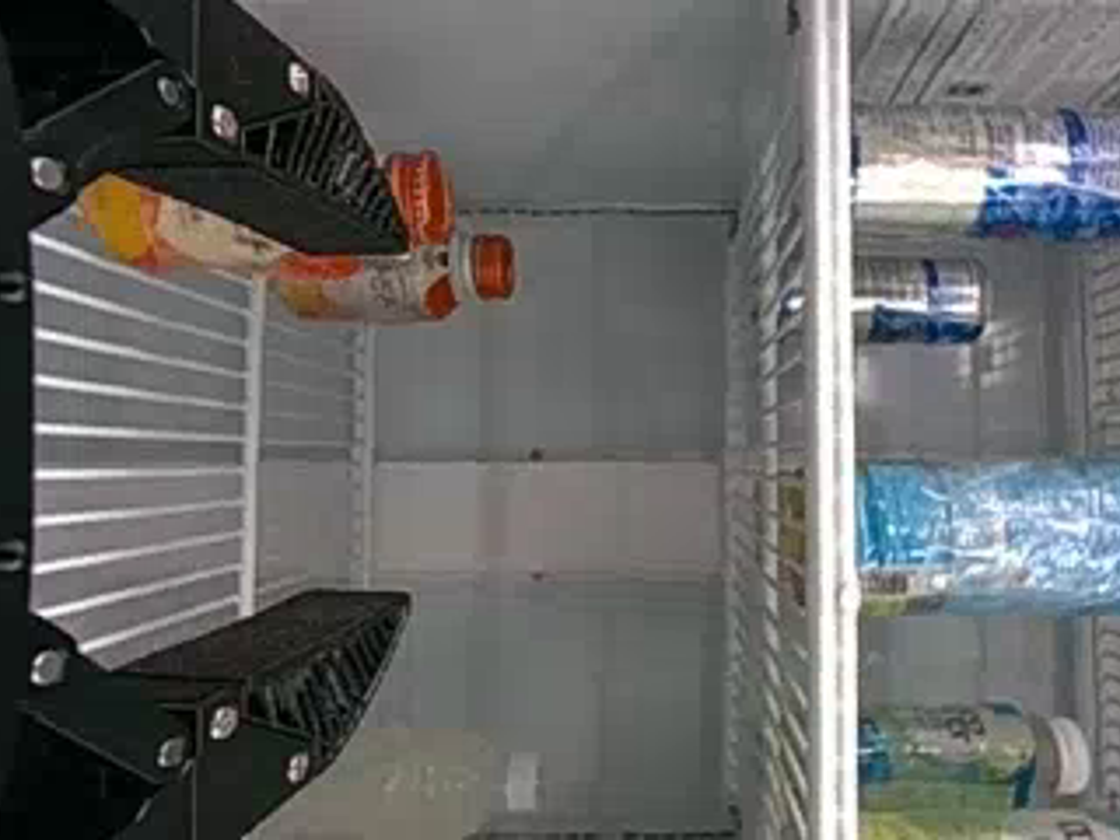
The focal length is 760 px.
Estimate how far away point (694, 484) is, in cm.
58.2
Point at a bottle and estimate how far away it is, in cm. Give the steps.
Location: (1051, 537)
Opposite edges: (1080, 463), (1082, 610)
Size in the image = √((1082 − 1080)² + (610 − 463)²) = 147 px
Real size ≈ 5.8 cm
Depth = focal length × real size / size in the image = 760 × 5.8 / 147 = 30.0 cm
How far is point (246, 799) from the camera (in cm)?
11.6
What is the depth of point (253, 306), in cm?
41.0
